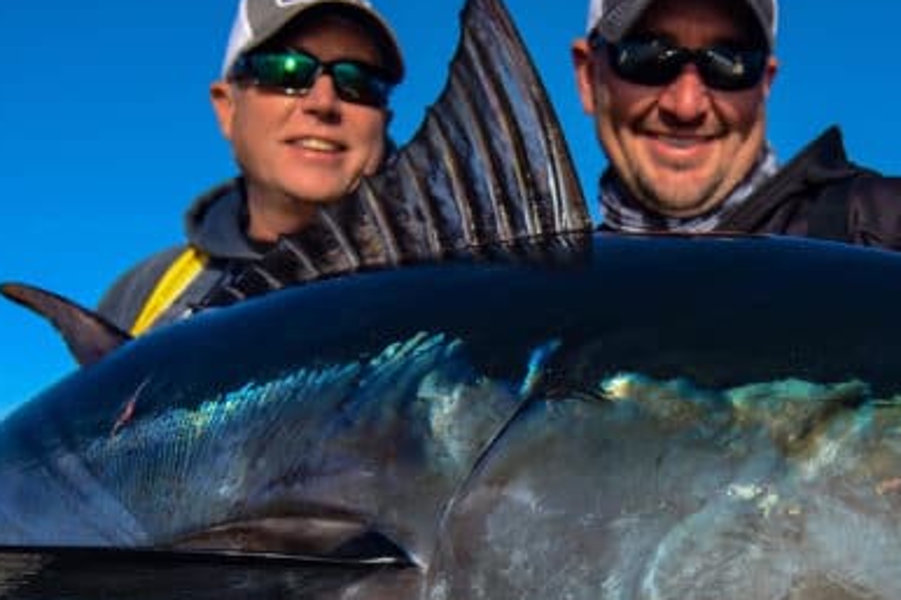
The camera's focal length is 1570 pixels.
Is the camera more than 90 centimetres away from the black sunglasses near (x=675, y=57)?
yes
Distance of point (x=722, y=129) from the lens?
153.1 centimetres from the camera.
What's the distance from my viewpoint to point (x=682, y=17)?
154.0 centimetres from the camera.
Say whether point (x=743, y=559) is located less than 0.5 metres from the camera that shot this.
no
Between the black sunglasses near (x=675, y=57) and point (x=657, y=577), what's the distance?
86.9 centimetres or so.
